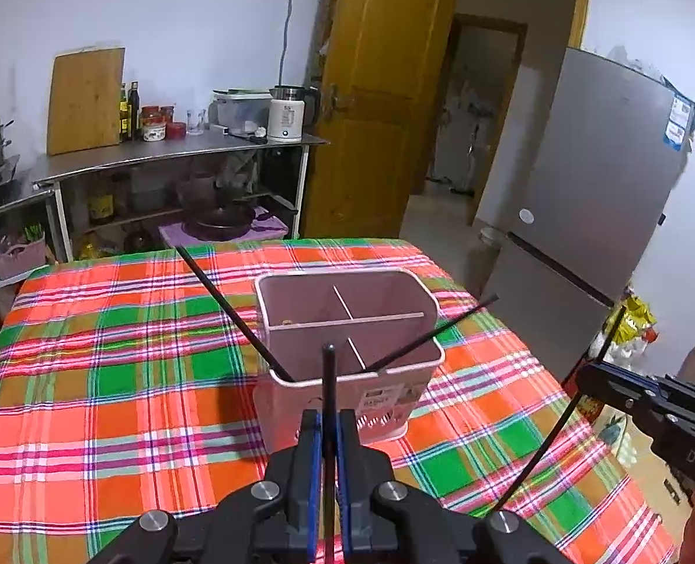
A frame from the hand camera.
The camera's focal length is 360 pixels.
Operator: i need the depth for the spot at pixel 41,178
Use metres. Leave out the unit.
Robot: 0.80
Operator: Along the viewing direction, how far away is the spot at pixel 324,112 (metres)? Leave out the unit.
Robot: 1.52
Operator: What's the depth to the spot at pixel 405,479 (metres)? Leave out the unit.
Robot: 0.29
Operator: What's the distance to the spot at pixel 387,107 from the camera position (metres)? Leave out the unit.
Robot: 1.75
